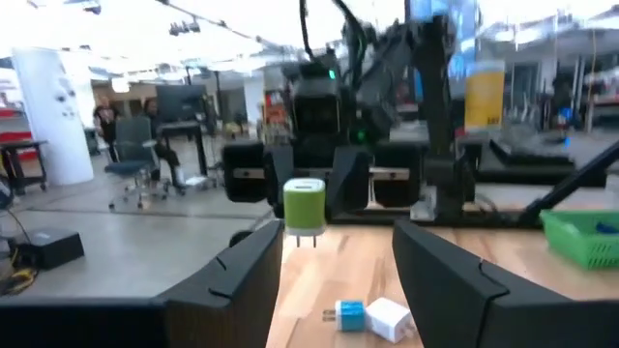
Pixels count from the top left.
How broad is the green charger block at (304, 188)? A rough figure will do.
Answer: 3 centimeters
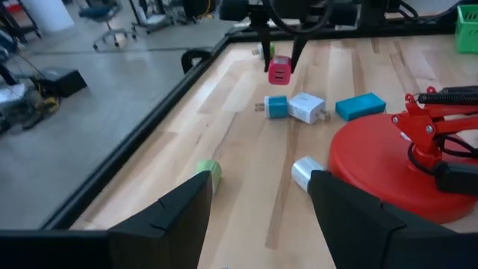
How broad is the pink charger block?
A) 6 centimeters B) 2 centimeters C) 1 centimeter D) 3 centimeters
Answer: D
